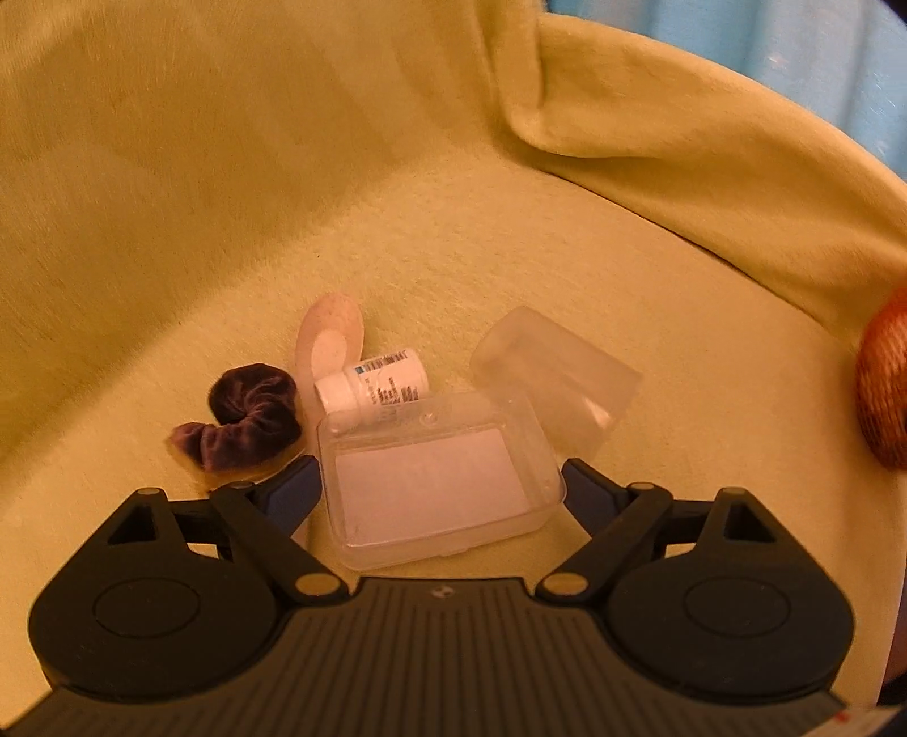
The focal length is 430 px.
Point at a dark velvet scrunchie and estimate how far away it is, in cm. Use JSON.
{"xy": [253, 400], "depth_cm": 15.5}
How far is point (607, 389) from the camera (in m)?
0.18
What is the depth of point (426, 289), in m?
0.25
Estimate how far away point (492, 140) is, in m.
0.39
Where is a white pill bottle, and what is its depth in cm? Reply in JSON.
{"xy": [389, 380], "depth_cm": 17.8}
